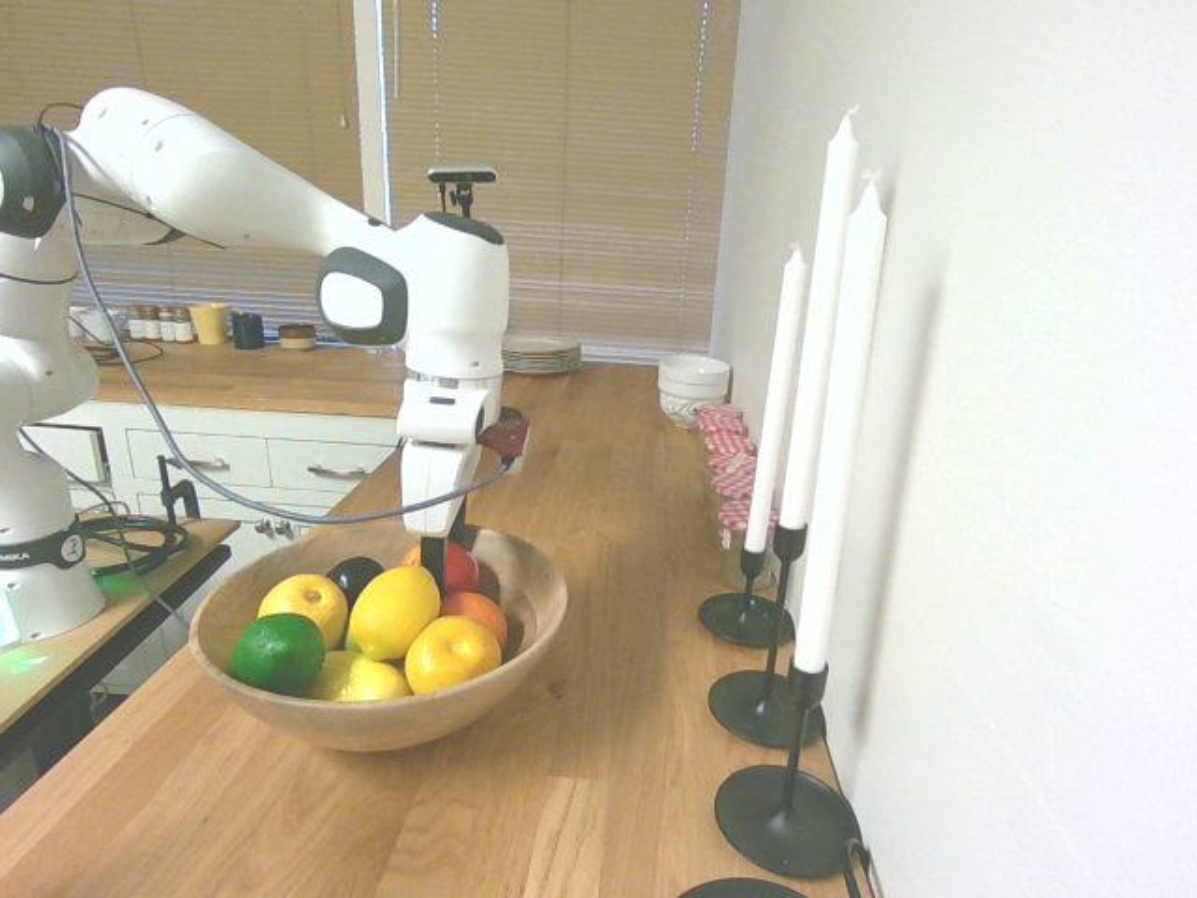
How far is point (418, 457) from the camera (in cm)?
59.3
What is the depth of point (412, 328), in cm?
62.4
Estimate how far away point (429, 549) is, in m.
0.65
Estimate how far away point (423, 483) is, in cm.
59.3
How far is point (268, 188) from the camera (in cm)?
71.6
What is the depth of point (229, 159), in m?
0.69
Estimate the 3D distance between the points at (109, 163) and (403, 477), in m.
0.44
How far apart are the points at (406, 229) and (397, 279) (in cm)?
4.6
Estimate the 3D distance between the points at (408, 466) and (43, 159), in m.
0.48
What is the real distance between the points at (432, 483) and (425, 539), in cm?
7.9
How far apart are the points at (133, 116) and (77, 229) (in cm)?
15.3
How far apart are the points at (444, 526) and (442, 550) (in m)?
0.06
